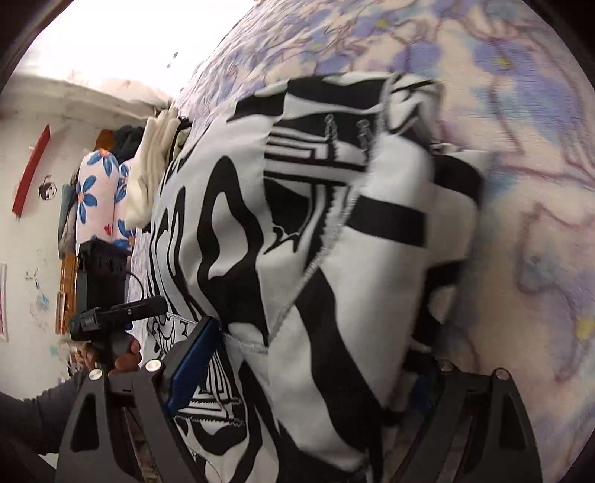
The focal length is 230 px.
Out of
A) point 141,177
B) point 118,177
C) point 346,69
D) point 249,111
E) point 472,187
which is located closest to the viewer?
point 472,187

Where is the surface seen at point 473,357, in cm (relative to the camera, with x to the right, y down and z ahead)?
(7.1, 4.2, 6.3)

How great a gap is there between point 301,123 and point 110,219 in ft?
3.82

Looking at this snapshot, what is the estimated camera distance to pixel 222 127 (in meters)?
0.10

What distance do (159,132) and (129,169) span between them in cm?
75.4

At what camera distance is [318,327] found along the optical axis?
6.2 cm

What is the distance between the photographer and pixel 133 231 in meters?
0.90

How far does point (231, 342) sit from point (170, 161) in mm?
506

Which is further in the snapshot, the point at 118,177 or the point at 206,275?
the point at 118,177

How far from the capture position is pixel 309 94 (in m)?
0.08

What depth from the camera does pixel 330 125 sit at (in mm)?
73

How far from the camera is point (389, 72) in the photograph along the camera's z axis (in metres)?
0.11

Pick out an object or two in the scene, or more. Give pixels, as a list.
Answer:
- flowered pillow (97,201)
- garment (298,223)

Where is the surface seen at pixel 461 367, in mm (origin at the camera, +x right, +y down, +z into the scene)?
(68, 47, 66)

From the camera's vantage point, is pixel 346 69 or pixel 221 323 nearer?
pixel 221 323

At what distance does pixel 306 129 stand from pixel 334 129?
0.039ft

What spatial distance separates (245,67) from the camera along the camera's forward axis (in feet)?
0.95

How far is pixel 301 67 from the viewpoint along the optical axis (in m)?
0.18
